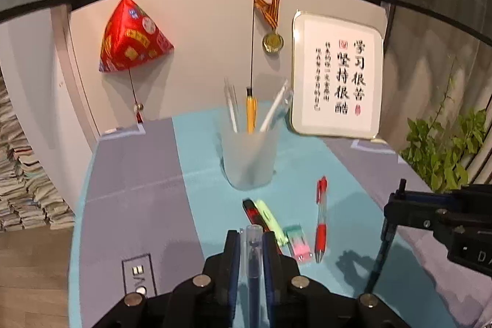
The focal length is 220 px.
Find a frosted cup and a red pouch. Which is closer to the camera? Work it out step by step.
Frosted cup: pixel (247, 154), depth ≈ 26.8 cm
Red pouch: pixel (133, 40), depth ≈ 35.4 cm
Comparison: 26.8 < 35.4
Closer: frosted cup
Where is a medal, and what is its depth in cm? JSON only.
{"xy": [271, 40], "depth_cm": 56.5}
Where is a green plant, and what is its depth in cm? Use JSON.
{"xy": [428, 146], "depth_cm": 50.2}
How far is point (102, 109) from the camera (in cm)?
54.9
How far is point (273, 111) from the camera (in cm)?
24.7
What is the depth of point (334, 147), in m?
0.39
